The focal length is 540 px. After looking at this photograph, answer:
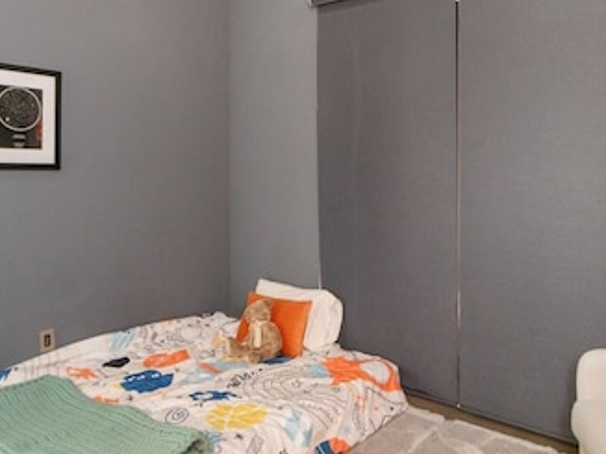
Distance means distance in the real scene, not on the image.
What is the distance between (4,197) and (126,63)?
1.05 meters

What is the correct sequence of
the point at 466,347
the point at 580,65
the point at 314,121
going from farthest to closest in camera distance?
the point at 314,121 > the point at 466,347 > the point at 580,65

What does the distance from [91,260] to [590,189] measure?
2.65 m

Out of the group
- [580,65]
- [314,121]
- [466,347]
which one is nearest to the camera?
[580,65]

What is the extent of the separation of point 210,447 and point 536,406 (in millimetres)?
1533

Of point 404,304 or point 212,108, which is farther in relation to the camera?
point 212,108

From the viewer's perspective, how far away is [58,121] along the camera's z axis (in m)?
2.94

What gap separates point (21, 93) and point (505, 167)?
2485 mm

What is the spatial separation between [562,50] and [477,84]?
16.3 inches

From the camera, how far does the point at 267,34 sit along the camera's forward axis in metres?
3.53

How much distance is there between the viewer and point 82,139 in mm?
3059

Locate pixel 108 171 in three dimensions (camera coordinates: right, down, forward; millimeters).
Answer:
(-1152, -342, 3195)

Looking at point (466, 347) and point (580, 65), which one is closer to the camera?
point (580, 65)

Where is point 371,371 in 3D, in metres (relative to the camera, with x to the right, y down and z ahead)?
(0.35, 0.72, 2.81)

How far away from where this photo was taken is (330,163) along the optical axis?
323cm

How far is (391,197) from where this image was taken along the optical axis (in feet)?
9.77

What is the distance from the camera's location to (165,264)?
3530 mm

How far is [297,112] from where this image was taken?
3419 millimetres

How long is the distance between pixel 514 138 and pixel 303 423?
5.24ft

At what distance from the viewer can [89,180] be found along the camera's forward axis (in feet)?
10.2

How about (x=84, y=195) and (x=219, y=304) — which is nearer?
(x=84, y=195)

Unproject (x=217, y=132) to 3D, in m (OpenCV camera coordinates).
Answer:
(-0.60, -0.68, 3.76)

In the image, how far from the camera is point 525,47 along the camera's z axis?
2425mm
